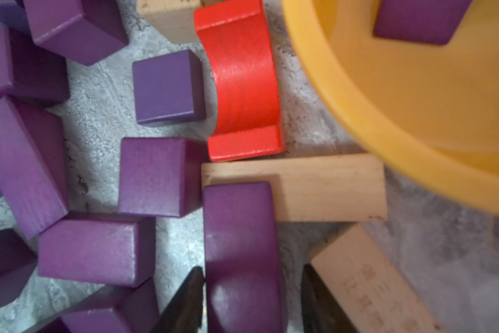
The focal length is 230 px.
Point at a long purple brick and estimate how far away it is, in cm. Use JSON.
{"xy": [95, 248], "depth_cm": 11.3}
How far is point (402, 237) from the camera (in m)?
0.100
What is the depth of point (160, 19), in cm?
10.2
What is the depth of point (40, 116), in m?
0.126
